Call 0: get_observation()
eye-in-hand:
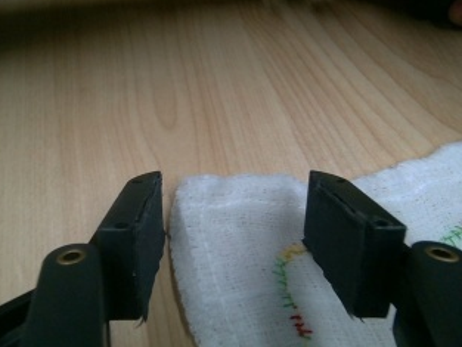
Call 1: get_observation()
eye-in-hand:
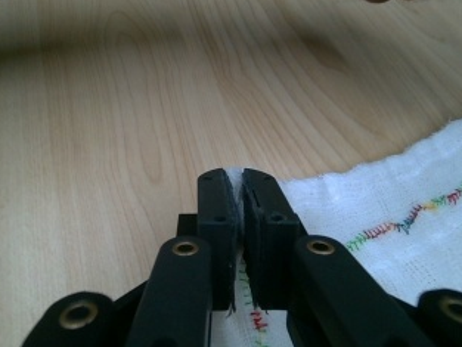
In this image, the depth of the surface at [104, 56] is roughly 0.178 m.
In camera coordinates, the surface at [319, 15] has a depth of 0.235 m.
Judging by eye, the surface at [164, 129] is 0.162 m from the camera.
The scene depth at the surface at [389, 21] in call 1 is 0.247 m.
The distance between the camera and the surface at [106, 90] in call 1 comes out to 0.167 m.
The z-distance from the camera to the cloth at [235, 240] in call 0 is 0.109 m.
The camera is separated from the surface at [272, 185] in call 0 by 0.120 m.
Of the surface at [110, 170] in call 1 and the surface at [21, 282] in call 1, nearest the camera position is the surface at [21, 282] in call 1.
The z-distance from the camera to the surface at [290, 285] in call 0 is 0.104 m.
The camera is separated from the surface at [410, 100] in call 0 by 0.147 m.
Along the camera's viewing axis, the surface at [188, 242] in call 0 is 0.107 m out.
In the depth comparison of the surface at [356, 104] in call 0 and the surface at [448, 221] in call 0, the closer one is the surface at [448, 221] in call 0.
